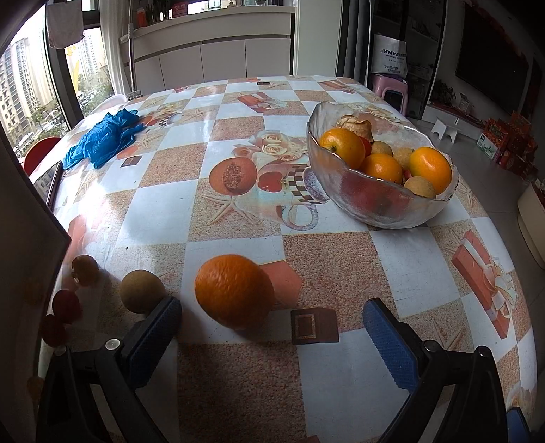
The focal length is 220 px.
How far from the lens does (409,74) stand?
4.365ft

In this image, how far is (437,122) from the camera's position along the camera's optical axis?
154.0 cm

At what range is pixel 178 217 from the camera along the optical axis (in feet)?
0.50

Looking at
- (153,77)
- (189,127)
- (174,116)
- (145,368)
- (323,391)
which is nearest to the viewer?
(145,368)

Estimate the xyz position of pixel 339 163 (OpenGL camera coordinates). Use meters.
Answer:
(0.037, 0.032, -0.114)

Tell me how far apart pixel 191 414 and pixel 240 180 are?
17.0cm

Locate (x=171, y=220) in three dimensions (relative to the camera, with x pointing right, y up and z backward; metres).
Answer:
(-0.075, 0.001, -0.150)

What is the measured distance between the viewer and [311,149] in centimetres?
14.0

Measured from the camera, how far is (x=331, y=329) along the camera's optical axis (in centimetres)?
10.3

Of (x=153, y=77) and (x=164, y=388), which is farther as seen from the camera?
(x=153, y=77)

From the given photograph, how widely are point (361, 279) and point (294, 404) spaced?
0.08m

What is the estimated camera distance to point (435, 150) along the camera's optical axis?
124 millimetres

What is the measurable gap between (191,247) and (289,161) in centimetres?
11.7

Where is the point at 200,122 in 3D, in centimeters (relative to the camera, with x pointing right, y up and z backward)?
(-9.6, 13.5, -26.1)

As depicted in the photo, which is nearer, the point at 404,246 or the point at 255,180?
the point at 404,246

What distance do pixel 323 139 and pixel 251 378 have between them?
145 mm

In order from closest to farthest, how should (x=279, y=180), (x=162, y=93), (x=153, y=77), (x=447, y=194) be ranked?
(x=447, y=194) → (x=279, y=180) → (x=162, y=93) → (x=153, y=77)

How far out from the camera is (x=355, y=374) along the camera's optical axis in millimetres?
86

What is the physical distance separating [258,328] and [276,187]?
4.28 inches

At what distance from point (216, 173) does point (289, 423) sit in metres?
0.19

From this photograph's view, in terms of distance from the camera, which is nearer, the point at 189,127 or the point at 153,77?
the point at 189,127

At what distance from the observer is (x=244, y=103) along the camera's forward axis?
30.1 centimetres

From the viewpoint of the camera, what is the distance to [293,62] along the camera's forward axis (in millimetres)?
1122
